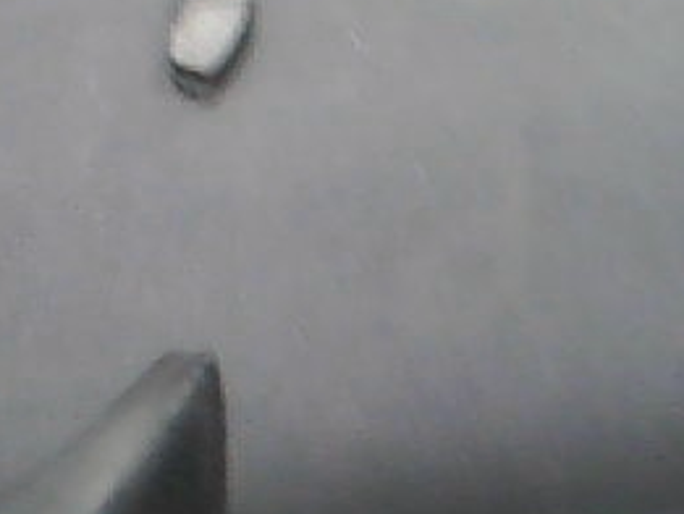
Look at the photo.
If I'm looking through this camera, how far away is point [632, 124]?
58.1 centimeters.
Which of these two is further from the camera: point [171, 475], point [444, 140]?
Point [444, 140].
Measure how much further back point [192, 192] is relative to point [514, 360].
7.7 centimeters.
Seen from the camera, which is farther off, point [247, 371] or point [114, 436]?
Point [247, 371].
